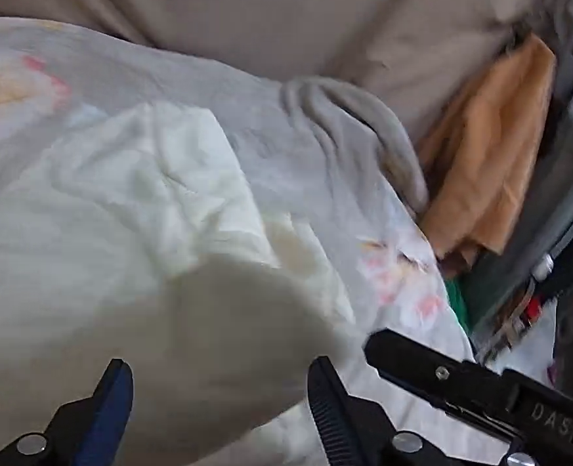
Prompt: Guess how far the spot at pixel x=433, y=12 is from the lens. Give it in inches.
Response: 26.8in

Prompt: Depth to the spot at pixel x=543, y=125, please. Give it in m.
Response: 0.800m

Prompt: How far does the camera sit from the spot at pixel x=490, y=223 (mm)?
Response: 823mm

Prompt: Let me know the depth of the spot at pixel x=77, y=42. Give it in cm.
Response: 49.8cm

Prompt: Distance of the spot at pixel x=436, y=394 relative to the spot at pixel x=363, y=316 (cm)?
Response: 35.1cm

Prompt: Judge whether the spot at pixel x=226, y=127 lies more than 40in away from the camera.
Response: Nope

